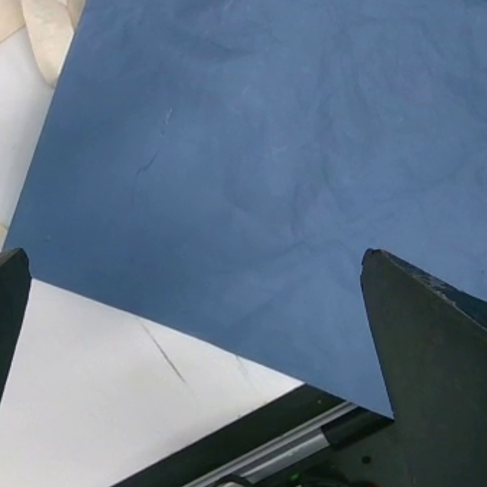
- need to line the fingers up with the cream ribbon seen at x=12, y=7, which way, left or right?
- Left
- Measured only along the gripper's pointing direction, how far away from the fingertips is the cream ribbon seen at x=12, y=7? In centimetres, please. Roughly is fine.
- Approx. 22 centimetres
